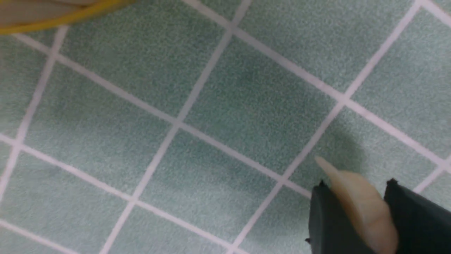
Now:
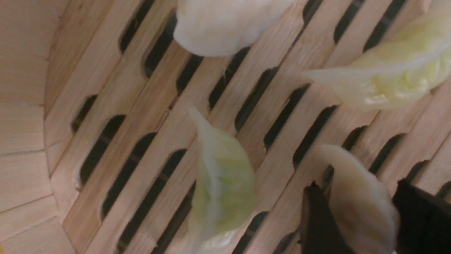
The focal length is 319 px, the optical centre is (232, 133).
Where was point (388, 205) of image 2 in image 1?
moved
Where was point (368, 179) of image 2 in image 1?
moved
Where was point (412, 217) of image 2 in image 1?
on the gripper
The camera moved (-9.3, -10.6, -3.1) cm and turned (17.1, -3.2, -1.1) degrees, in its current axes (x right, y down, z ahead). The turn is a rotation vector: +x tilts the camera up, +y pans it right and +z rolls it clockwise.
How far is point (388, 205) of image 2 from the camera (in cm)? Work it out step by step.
Match in image 1: it moved, so can't triangulate
Depth by eye ≈ 10.3 cm
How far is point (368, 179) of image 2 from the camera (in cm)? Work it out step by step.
Match in image 1: it moved, so can't triangulate
Depth by eye ≈ 10.8 cm
